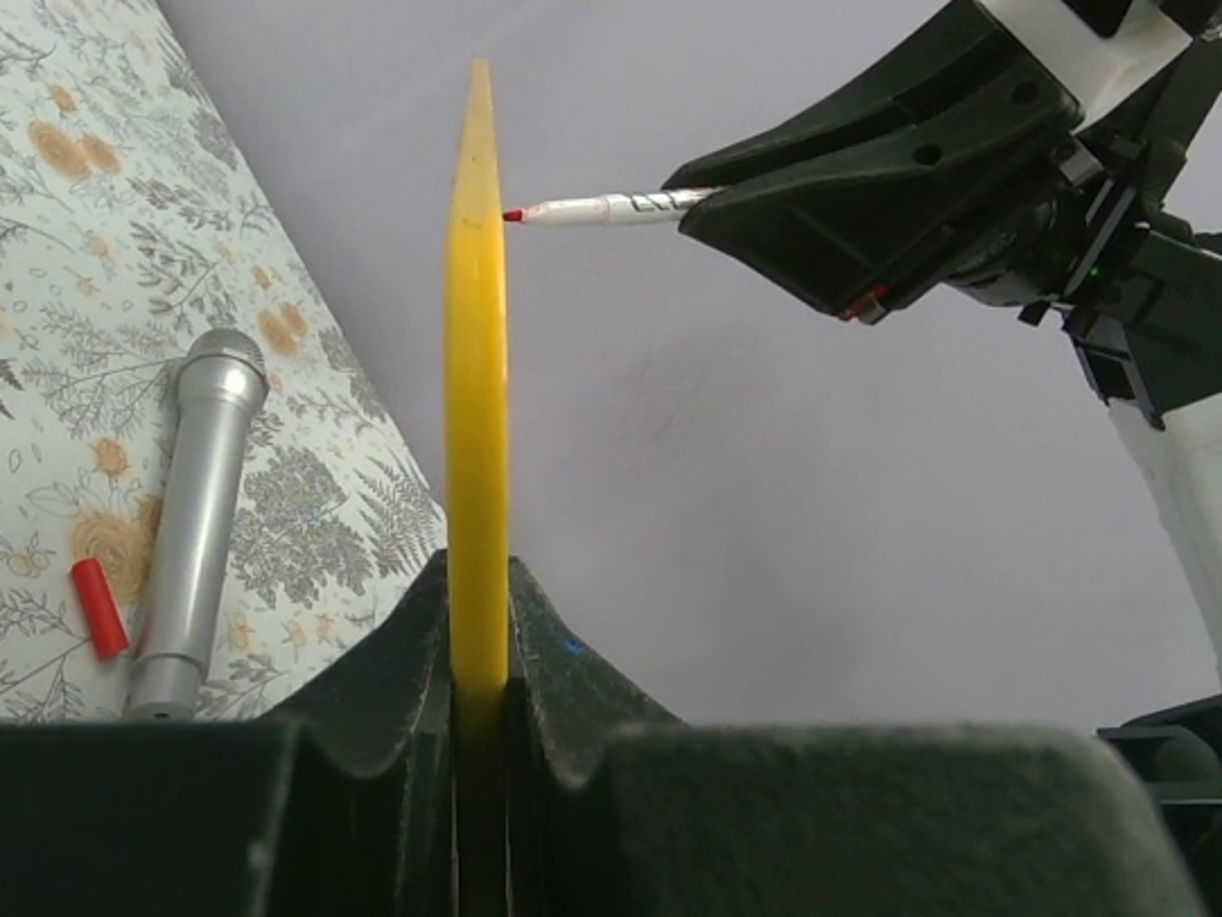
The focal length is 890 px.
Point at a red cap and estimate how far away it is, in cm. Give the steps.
Position in the image: (105, 624)
Edge pixels: (81, 560), (114, 656)
Size in pixels = √((114 − 81)² + (656 − 560)²) = 102 px
Physical size ≈ 4.2 cm
Depth = focal length × physical size ÷ size in pixels = 890 × 4.2 ÷ 102 = 36.6 cm
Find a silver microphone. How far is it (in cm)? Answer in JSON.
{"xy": [220, 376], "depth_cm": 46.9}
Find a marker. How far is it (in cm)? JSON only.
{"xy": [615, 208], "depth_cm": 27.8}
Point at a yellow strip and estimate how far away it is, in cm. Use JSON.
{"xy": [475, 321], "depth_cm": 8.8}
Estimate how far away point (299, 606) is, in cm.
49.6
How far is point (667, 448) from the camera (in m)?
0.734
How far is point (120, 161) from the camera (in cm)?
56.3
